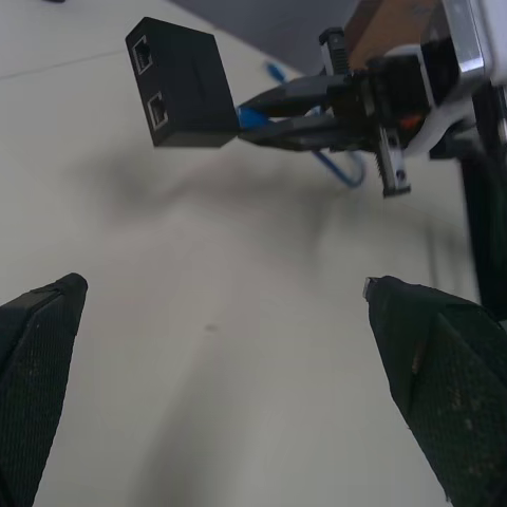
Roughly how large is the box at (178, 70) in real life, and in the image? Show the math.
True span ≈ 6.0 cm
Edge pixels: (165, 22), (199, 147)
Span in the image = √((199 − 165)² + (147 − 22)²) = 130 px
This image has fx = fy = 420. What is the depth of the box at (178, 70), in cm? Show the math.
Distance = focal length × true span ÷ span in the image = 420 × 6.0 ÷ 130 = 19.4 cm
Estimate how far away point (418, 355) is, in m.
0.08
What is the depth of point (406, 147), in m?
0.24
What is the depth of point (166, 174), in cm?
30.0
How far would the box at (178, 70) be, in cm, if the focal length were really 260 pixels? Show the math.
Distance = focal length × true span ÷ span in the image = 260 × 6.0 ÷ 130 = 12.0 cm
